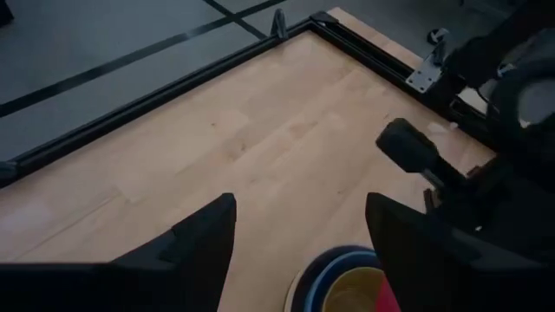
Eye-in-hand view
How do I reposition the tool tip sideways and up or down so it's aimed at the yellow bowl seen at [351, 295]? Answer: 75 mm to the right and 212 mm down, roughly.
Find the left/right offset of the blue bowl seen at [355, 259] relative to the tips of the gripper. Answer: 72 mm to the right, approximately.
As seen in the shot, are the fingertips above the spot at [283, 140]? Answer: No.
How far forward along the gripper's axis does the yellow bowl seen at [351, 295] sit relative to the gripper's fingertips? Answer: 161 mm or so.
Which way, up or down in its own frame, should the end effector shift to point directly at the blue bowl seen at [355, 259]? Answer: In the end effector's frame, the vertical direction toward the blue bowl seen at [355, 259] is down.
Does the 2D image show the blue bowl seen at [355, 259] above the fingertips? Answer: No.
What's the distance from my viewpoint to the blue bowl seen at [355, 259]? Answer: Somewhere near 302 mm.
